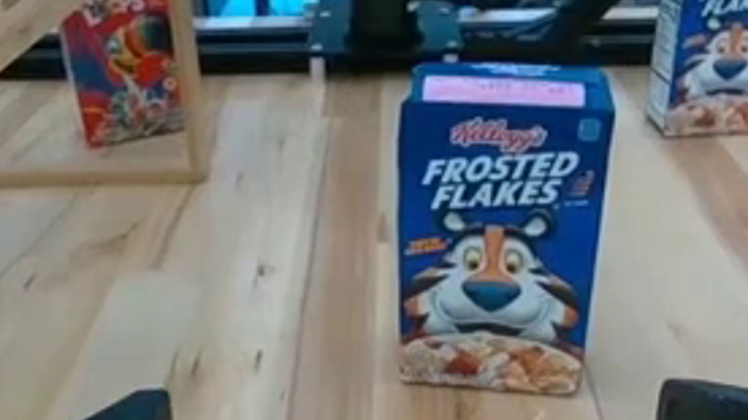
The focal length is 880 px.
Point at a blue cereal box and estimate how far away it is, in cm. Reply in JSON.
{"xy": [505, 126], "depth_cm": 31.4}
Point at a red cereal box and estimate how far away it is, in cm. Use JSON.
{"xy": [120, 23], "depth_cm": 59.1}
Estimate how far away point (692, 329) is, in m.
0.41
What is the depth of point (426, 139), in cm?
32.2
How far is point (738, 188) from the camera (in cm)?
53.7
